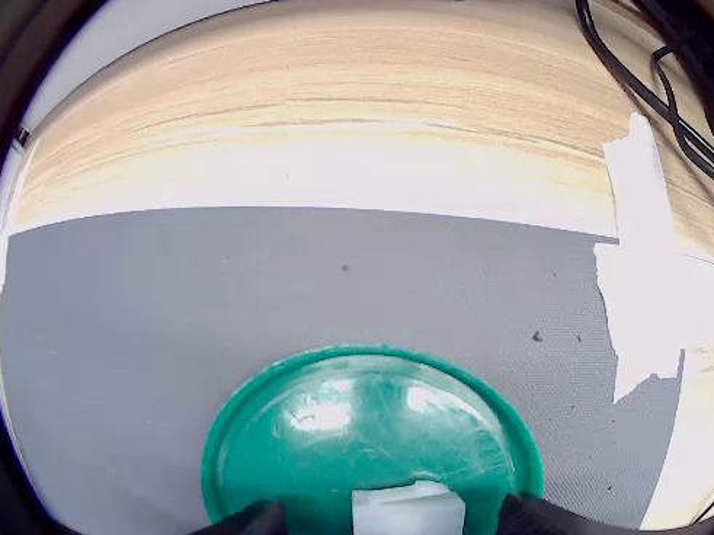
What's the camera's distance to the spot at pixel (192, 415)? About 94 millimetres
Say which is more distant from the camera: the spot at pixel (428, 470) or the spot at pixel (143, 260). The spot at pixel (143, 260)
What distance is the spot at pixel (183, 490) from the camera at? About 90 millimetres
